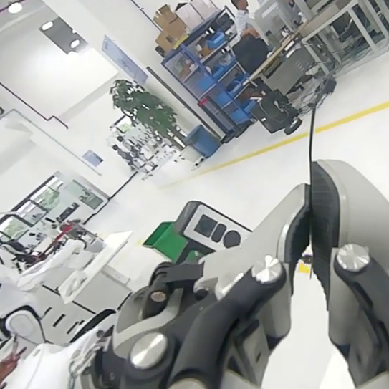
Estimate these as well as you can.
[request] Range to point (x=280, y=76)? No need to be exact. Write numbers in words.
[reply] Three hundred eighty-seven centimetres
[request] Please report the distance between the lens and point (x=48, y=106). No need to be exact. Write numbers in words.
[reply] Seven hundred twenty-eight centimetres
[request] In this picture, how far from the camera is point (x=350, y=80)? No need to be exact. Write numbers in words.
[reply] Three hundred twenty-two centimetres
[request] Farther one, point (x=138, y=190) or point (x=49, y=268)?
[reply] Point (x=138, y=190)
